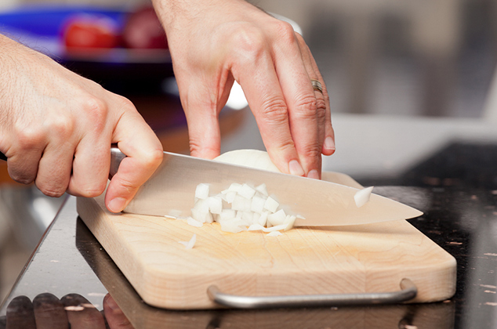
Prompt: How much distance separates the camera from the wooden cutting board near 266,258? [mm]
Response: 471 mm

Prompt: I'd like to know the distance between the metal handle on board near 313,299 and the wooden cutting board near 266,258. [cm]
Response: 4.5 cm

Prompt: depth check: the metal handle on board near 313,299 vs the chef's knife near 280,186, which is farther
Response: The chef's knife

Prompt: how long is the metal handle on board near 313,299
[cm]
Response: 11.1 cm

